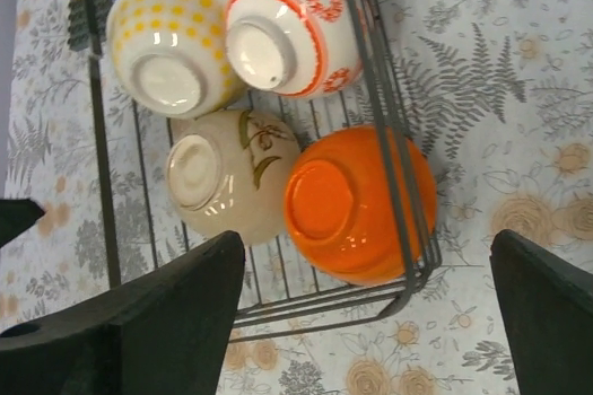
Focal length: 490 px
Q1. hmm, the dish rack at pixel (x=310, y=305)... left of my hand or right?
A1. left

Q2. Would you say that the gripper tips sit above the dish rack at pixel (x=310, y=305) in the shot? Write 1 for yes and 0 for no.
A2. 1

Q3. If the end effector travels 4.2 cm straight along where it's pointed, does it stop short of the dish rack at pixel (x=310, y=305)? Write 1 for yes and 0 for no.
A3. 1

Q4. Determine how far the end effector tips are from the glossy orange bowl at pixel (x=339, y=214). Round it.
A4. ~16 cm

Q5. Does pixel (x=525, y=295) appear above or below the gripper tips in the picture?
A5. below

